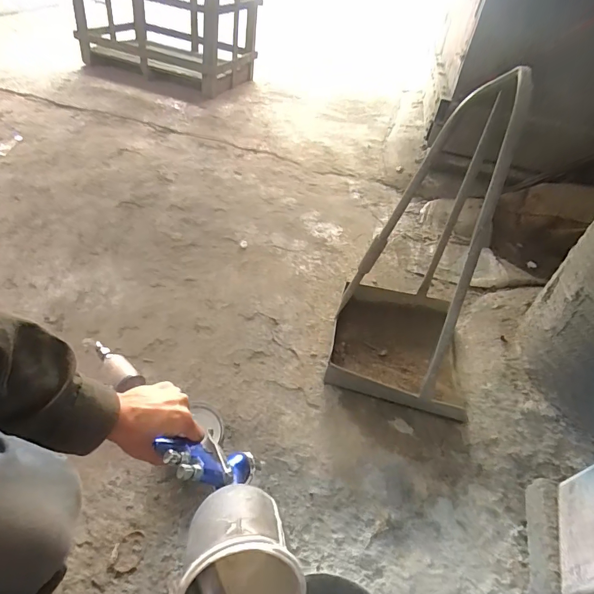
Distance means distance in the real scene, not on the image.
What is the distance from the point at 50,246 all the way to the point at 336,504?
87.9cm

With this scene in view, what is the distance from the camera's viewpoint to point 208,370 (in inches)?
30.04

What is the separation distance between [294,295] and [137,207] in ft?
1.856

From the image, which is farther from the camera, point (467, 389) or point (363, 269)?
point (467, 389)

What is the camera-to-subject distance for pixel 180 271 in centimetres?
95.0

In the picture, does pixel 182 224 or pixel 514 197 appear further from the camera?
pixel 514 197

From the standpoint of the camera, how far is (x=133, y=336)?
816 millimetres

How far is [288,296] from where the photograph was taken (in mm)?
950

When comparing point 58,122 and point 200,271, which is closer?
point 200,271

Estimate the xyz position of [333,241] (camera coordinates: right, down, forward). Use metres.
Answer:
(0.106, -0.161, 1.143)

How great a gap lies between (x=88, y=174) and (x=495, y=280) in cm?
126.0

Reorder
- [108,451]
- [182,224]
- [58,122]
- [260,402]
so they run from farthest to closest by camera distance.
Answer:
1. [58,122]
2. [182,224]
3. [260,402]
4. [108,451]

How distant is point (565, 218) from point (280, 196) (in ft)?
2.830

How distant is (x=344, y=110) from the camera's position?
2031 mm

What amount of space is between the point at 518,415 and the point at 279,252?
0.662 m

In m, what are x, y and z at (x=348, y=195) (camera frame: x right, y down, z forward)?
(0.178, -0.353, 1.381)

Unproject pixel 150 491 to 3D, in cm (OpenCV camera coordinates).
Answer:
(-22.1, 29.4, 59.9)

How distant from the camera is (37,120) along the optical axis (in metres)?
1.447

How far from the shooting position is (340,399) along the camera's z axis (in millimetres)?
752

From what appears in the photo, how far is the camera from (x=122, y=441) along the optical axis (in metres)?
0.432

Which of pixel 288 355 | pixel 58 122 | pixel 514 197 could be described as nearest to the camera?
pixel 288 355

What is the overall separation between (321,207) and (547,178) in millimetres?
711

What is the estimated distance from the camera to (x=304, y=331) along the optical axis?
874mm
